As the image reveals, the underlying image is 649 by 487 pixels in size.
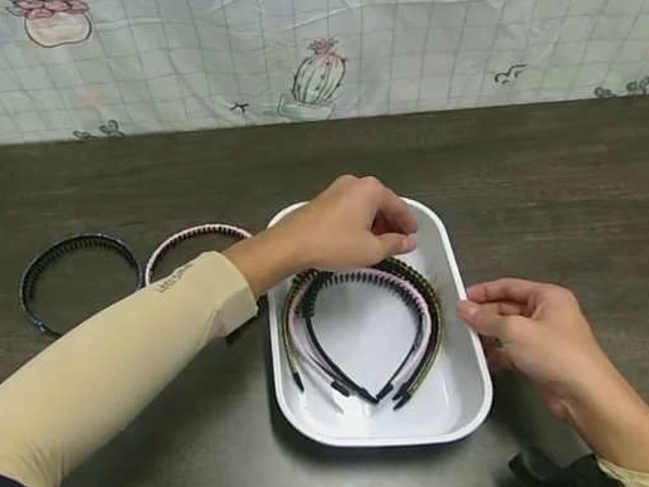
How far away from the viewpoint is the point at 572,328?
1.532ft

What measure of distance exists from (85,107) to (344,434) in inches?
18.97

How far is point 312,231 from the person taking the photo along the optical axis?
45.6 centimetres

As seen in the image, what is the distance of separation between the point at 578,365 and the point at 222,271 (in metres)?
0.246

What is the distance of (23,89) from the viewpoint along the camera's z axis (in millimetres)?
630

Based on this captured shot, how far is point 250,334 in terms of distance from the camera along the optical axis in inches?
22.45

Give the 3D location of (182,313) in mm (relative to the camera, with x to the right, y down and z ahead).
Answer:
(-92, 51, 389)

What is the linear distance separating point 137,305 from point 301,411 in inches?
7.83

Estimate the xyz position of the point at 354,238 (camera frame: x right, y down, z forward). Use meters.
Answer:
(0.022, -0.005, 0.466)

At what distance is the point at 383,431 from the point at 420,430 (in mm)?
30

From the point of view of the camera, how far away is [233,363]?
558 millimetres

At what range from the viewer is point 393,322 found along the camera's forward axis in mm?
591

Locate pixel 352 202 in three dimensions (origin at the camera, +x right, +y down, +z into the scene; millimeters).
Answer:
(21, -36, 477)

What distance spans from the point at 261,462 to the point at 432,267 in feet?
0.803

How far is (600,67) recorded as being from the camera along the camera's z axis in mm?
713

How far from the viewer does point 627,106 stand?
0.754m

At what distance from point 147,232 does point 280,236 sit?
0.772 ft

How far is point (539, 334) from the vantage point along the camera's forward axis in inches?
18.12
